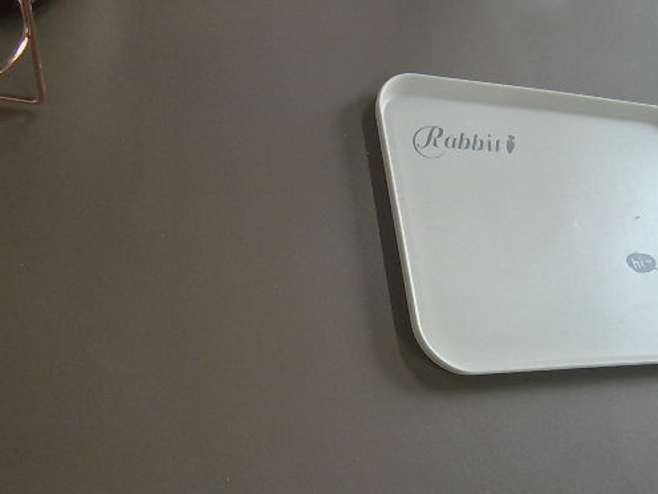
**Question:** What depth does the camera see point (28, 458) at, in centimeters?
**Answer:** I'd estimate 28.6 centimeters.

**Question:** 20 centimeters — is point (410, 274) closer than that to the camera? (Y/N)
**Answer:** N

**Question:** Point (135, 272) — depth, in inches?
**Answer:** About 13.4 inches from the camera.

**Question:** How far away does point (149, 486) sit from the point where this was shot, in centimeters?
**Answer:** The camera is 29.6 centimeters from point (149, 486).

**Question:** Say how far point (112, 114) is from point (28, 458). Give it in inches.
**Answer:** ~7.9 inches

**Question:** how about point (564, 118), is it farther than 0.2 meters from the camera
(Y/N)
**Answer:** Y

